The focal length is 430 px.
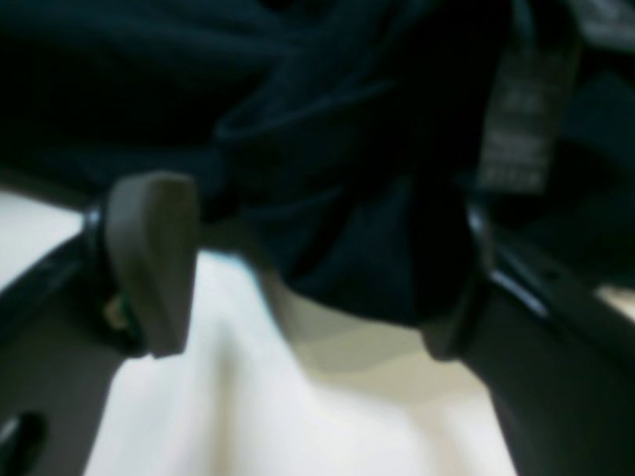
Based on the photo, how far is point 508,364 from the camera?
77 millimetres

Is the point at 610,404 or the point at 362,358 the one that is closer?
the point at 610,404

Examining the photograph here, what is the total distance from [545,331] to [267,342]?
9.9 centimetres

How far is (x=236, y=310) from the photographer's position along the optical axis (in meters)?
0.151

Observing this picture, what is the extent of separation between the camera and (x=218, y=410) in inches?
5.51

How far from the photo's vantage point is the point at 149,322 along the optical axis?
8.4 centimetres

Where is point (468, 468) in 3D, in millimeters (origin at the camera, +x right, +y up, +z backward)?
(50, -77, -145)

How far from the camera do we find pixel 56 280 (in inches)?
2.78

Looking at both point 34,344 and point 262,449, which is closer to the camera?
point 34,344

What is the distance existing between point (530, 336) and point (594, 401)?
13 millimetres

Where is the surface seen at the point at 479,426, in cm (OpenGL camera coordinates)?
(5.5, -6.5, -14.8)

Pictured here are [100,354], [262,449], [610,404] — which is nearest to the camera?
[610,404]

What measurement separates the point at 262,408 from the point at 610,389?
107 millimetres

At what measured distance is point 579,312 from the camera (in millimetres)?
66

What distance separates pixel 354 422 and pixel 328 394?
0.012 metres

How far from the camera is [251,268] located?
0.155 meters

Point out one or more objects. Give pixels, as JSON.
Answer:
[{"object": "care label", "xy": [525, 123]}]

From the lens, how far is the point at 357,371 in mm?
149
